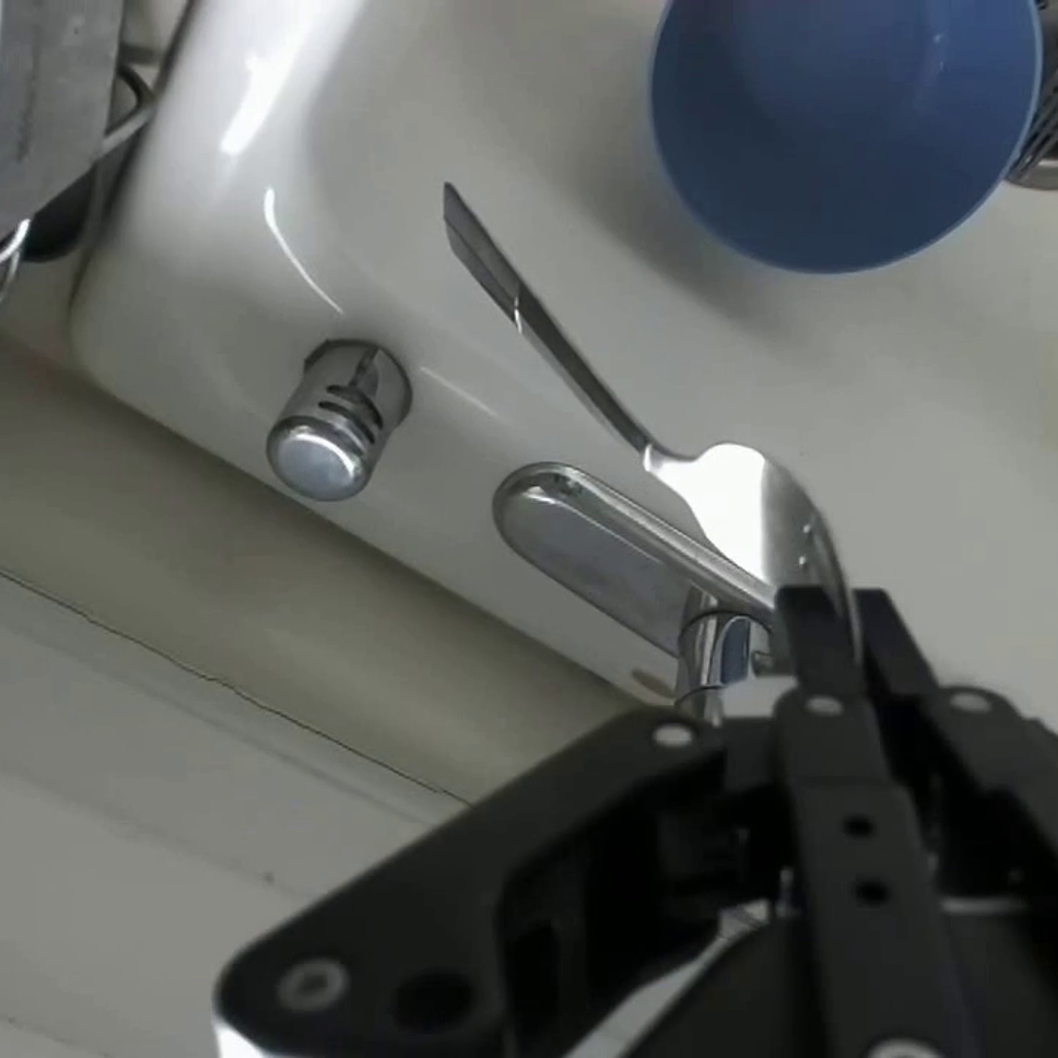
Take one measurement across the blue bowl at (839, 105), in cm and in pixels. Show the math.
True span ≈ 16.5 cm
Opposite edges: (656, 136), (1023, 136)
Span in pixels = 1023 - 656 = 367 px
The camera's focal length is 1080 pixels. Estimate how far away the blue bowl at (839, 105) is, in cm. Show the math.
Depth = focal length · true span / span in pixels = 1080 · 16.5 / 367 = 48.6 cm
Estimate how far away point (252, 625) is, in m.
0.479
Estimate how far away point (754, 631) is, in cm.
49.4
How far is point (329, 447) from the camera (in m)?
0.409
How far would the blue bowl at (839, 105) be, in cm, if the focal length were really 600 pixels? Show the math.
Depth = focal length · true span / span in pixels = 600 · 16.5 / 367 = 27.0 cm
